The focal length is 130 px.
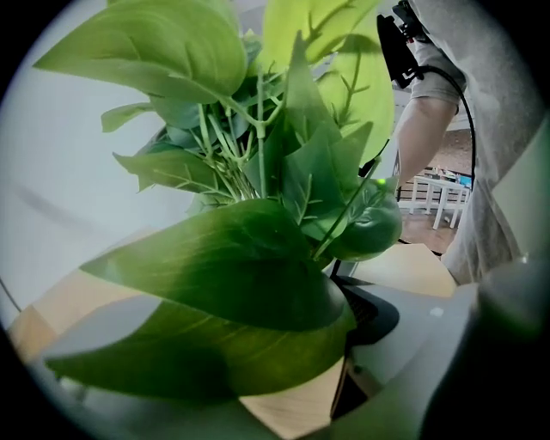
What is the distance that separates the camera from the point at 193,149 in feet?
0.34

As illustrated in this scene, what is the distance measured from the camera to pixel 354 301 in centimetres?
9.1

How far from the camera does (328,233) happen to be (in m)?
0.11

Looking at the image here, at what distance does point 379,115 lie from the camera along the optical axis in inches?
1.71

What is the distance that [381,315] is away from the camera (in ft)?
0.21

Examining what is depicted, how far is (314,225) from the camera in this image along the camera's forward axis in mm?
110

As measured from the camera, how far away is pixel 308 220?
0.361ft

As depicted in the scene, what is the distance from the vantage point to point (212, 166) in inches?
4.38

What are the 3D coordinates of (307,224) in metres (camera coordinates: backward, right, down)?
(-0.112, 0.028, 0.006)

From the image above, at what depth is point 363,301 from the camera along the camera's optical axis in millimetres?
84
